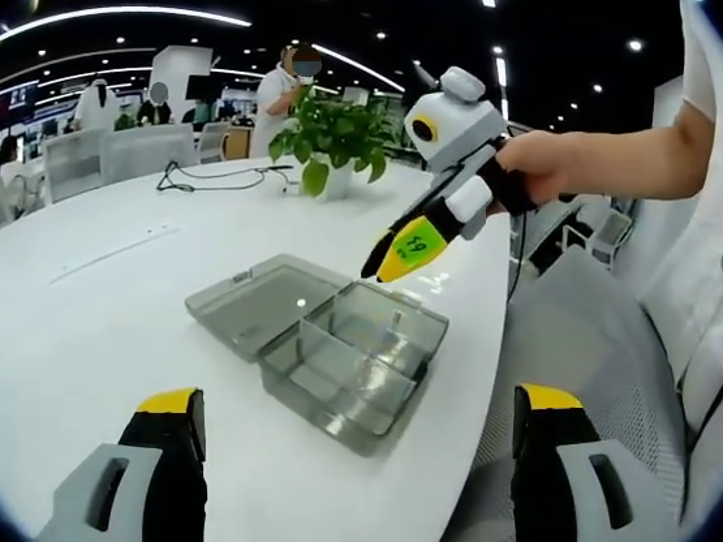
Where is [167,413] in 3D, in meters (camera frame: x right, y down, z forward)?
(-0.065, 0.048, 0.066)

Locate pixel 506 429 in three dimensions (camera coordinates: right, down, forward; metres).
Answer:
(0.146, 0.158, 0.214)

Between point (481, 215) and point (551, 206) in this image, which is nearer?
point (481, 215)

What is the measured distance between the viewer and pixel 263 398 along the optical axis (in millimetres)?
208

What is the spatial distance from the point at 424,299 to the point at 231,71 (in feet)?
19.156

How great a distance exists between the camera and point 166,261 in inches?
13.64

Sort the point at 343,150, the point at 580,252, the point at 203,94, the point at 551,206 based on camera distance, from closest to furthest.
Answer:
the point at 580,252 < the point at 343,150 < the point at 551,206 < the point at 203,94

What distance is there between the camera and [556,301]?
0.984 ft

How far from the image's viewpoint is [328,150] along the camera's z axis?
64.1 centimetres

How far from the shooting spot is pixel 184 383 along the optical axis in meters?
0.195

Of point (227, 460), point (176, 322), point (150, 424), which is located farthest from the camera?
point (176, 322)

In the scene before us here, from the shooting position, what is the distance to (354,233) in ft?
1.837

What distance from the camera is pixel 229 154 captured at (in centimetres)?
384.5

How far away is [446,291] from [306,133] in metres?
0.515

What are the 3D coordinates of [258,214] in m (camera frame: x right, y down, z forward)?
(-0.225, -0.124, 0.564)

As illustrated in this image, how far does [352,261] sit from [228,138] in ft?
14.667

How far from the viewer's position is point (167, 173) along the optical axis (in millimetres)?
589

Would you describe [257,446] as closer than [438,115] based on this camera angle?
Yes

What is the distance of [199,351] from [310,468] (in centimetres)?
15.7

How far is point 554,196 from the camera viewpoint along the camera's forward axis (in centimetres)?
19.9

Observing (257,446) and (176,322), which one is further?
(176,322)

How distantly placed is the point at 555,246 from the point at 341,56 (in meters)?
4.835

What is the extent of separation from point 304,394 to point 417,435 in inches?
4.25
